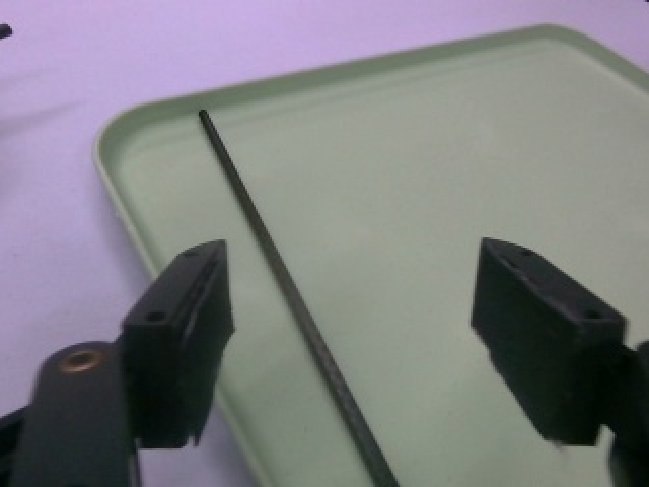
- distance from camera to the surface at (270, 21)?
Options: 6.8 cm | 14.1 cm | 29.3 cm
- 29.3 cm
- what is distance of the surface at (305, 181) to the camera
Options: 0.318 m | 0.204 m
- 0.204 m
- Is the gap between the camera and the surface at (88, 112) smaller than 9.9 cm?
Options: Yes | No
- No
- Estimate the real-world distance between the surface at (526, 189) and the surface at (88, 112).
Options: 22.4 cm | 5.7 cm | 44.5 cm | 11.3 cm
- 22.4 cm
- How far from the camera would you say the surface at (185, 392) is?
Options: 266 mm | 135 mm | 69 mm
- 69 mm
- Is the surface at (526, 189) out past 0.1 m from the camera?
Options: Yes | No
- Yes
